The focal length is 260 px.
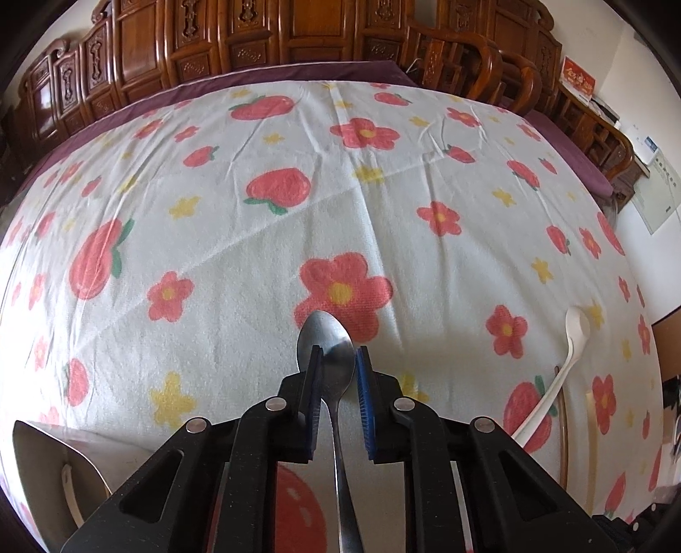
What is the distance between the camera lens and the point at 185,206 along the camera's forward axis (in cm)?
17.1

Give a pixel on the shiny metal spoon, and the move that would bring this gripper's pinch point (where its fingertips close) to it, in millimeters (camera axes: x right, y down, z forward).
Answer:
(329, 361), offset (-5, 0, -6)

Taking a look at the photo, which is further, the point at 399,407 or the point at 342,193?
the point at 342,193

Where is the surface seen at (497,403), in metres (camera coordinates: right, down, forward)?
(0.091, 0.066, 0.122)

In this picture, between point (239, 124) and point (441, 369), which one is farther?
point (239, 124)

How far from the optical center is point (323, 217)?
171 mm

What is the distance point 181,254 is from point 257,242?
0.181 feet

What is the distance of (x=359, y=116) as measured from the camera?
24.4cm

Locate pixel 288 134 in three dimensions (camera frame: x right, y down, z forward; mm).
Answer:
(-50, -150, 218)

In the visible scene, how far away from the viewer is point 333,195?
7.11 inches

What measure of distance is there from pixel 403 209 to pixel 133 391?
21.6 cm

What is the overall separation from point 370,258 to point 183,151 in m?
0.22

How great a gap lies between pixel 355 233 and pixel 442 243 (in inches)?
2.38

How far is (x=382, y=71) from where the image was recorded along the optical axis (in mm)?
610

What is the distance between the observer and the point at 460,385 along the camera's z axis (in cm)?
12.6

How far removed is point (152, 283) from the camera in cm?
14.1

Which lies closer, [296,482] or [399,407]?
[399,407]

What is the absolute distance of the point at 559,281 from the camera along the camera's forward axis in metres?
0.16
